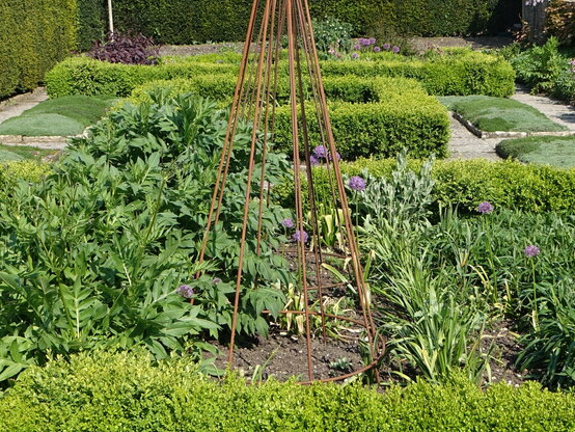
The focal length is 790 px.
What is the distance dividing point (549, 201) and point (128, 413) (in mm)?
3756

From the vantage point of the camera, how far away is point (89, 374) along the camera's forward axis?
2912 millimetres

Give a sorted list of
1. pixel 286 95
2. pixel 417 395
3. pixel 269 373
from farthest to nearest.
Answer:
1. pixel 286 95
2. pixel 269 373
3. pixel 417 395

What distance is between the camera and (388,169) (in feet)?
19.1

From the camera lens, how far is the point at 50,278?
317 centimetres

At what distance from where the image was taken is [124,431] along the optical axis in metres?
2.83

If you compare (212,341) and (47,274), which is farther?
(212,341)

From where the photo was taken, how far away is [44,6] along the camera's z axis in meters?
15.8

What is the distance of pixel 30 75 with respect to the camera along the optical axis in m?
15.2

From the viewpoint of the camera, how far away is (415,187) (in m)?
5.28

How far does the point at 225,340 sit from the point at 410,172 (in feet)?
6.78

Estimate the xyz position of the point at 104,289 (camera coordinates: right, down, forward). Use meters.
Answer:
(-0.74, 0.29, 3.27)

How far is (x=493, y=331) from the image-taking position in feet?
13.1

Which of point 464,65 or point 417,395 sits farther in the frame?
point 464,65

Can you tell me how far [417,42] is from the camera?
1898 cm

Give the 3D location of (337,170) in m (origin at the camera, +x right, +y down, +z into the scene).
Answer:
(0.23, -0.21, 3.60)

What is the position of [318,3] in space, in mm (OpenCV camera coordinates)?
(779, -5406, 19584)

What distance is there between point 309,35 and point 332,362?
1531 millimetres

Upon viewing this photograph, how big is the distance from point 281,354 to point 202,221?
0.75 meters

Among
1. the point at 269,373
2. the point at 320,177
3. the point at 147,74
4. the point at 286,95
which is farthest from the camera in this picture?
the point at 147,74

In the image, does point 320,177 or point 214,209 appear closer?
point 214,209

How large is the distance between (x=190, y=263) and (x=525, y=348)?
5.30 ft

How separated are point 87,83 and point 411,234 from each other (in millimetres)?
9344
